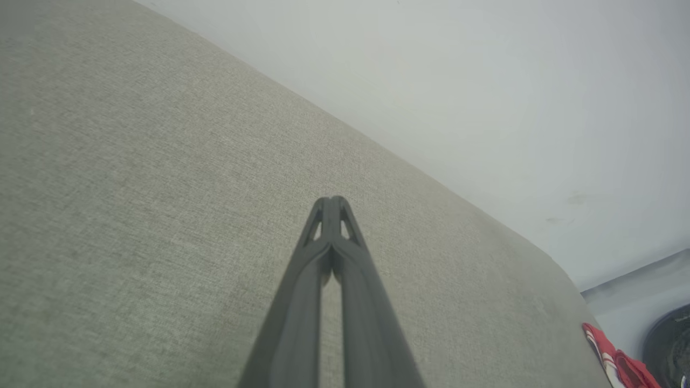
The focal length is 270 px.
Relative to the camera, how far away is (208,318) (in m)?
0.147

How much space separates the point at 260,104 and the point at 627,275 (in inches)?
54.71

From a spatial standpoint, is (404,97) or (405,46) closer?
(405,46)

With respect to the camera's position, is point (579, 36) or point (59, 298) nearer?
point (59, 298)

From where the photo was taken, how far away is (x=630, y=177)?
0.670 meters

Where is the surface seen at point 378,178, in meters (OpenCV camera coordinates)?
(0.046, -0.009, 0.353)

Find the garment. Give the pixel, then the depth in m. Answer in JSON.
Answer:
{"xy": [620, 366], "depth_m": 0.373}

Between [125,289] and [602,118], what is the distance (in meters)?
0.851

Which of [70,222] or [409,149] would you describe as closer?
[70,222]

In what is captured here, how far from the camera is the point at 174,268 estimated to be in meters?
0.153

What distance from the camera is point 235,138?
24.9 cm

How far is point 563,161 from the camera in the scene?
0.652 meters

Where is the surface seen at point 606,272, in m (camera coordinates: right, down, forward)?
(0.964, 0.323, 0.928)

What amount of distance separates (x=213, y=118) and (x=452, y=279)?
299 millimetres

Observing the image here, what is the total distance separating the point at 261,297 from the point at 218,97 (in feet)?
0.697

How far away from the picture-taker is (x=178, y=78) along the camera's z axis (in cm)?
26.3

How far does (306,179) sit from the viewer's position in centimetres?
26.6

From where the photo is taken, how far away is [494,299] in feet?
1.027
